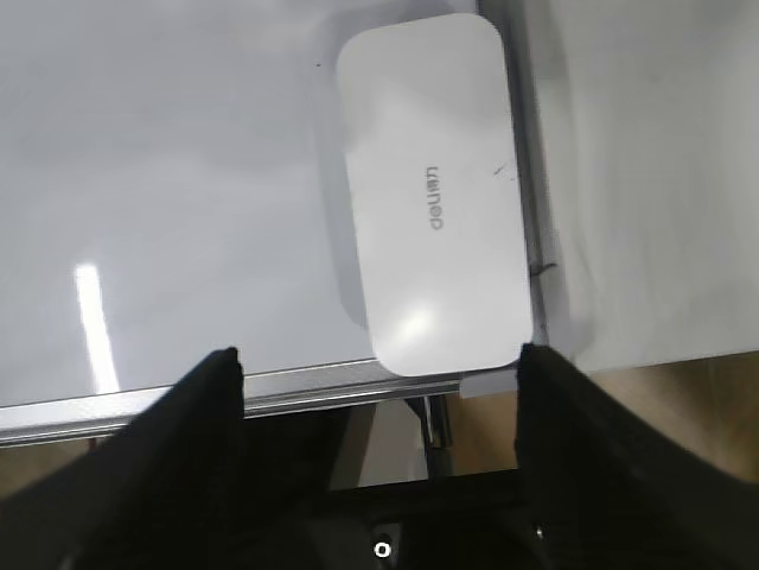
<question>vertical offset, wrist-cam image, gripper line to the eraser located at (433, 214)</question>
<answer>0.3 cm up</answer>
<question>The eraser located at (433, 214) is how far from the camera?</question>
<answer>around 20.8 cm</answer>
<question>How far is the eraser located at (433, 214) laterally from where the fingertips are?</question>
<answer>2.2 cm right</answer>
